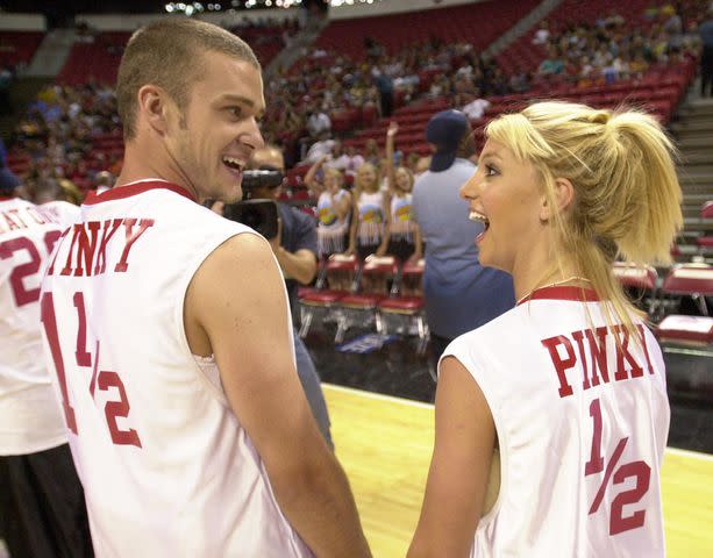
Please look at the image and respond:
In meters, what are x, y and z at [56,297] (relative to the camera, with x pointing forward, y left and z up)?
(1.17, 0.51, -0.03)

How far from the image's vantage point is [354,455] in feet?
12.7

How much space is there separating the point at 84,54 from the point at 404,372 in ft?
70.8

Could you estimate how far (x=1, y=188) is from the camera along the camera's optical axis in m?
2.24

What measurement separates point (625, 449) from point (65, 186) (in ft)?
10.3

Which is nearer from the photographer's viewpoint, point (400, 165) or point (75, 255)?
point (75, 255)

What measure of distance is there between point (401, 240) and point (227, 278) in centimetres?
646

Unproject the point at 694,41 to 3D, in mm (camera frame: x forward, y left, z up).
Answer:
(12062, -5963, 4190)

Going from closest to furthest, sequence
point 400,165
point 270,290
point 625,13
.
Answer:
point 270,290, point 400,165, point 625,13

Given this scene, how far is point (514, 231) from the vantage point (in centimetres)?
112

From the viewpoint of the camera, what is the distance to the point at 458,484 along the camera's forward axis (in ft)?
3.15

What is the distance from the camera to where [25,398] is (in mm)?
2049

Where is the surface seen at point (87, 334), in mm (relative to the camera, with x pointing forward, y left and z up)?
(1105, 434, -89)

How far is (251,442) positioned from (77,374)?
1.07ft

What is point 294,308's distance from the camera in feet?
9.41

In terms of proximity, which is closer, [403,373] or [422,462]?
[422,462]

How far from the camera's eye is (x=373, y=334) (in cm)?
682

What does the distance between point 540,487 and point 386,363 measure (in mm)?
4862

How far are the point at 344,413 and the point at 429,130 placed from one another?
232cm

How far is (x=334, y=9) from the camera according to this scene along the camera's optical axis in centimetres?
2339

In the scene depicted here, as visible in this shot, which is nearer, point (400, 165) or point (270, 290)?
point (270, 290)

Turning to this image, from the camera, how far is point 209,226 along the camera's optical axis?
1.00 m

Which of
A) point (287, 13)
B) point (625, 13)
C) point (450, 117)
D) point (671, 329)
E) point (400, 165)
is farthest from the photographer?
point (287, 13)
